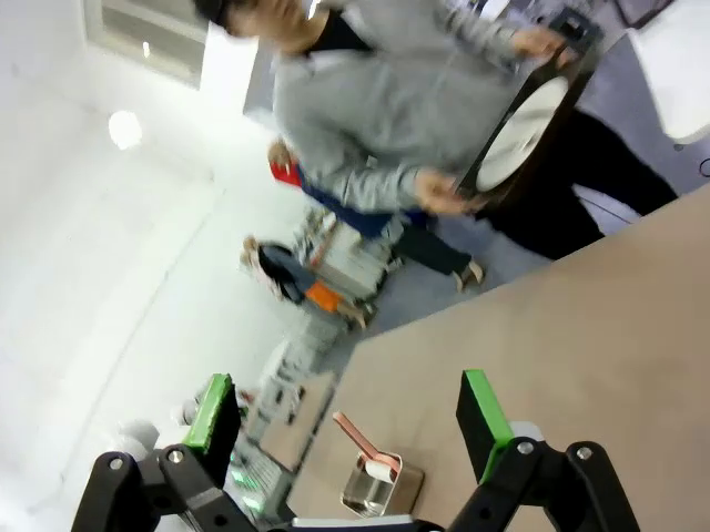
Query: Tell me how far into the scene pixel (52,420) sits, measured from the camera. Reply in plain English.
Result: The distance between the lens and pixel (52,420) is 3.33 m.
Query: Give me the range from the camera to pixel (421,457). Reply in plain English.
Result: In this image, the depth of pixel (421,457) is roughly 0.66 m.
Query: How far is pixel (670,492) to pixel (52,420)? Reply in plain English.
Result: The direct distance between pixel (670,492) and pixel (52,420) works out to 4.99 m.
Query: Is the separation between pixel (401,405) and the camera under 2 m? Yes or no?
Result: Yes.
